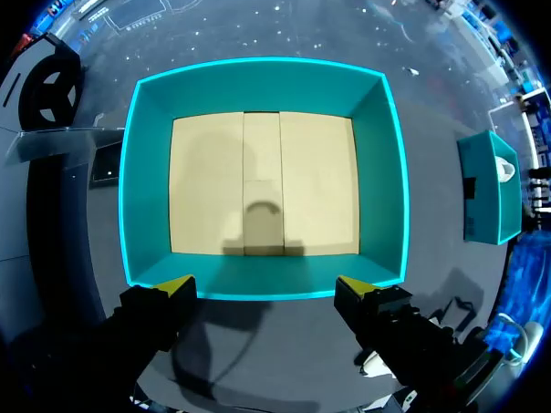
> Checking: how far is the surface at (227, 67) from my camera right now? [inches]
8.1 in.
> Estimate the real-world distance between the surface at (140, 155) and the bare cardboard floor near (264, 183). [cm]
21.2 cm.
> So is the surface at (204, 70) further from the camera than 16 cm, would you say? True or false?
True.
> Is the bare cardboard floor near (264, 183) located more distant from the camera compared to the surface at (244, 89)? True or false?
True.
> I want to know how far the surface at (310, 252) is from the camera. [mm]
333 mm.
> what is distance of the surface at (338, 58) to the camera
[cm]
34.5 cm.
